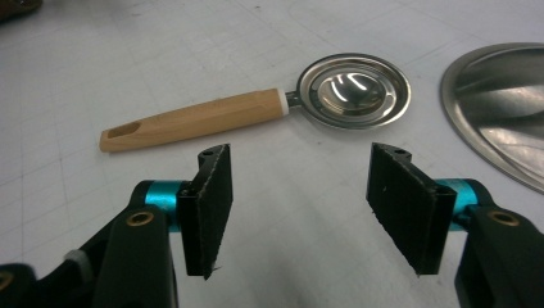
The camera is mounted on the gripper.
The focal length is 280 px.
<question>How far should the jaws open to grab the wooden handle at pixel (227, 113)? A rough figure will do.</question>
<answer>Approximately 19 mm</answer>
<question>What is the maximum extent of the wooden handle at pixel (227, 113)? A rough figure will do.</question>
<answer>Approximately 121 mm</answer>
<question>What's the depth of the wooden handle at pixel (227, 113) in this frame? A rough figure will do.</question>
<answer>Approximately 175 mm</answer>
